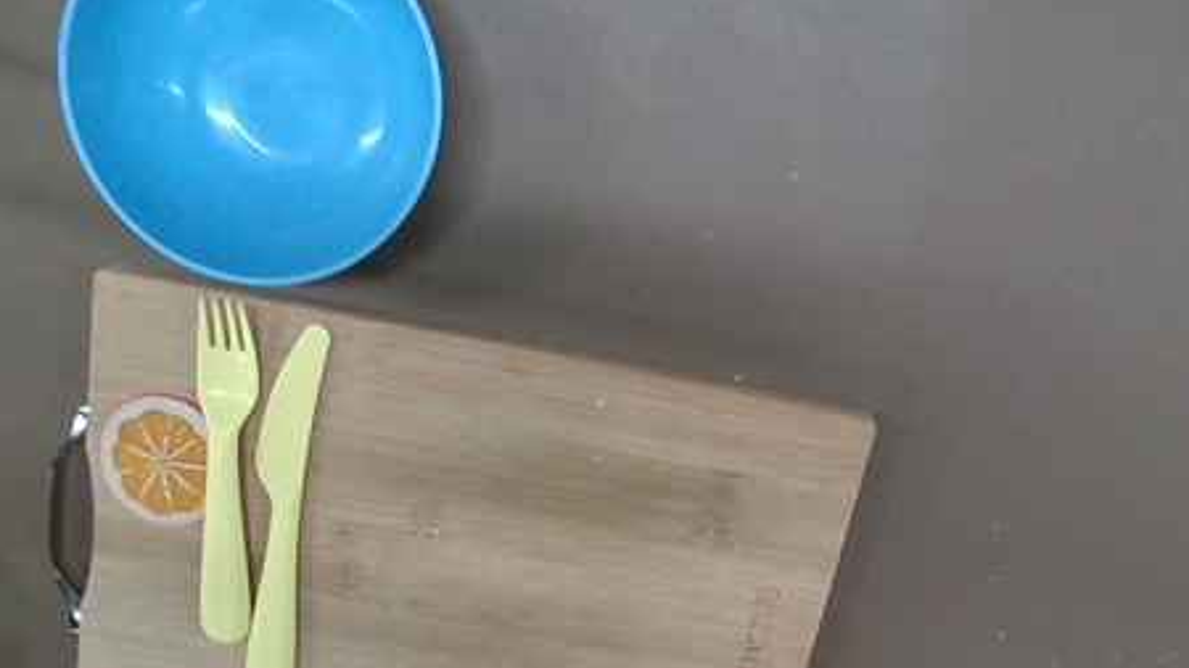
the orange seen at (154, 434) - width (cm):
4.5
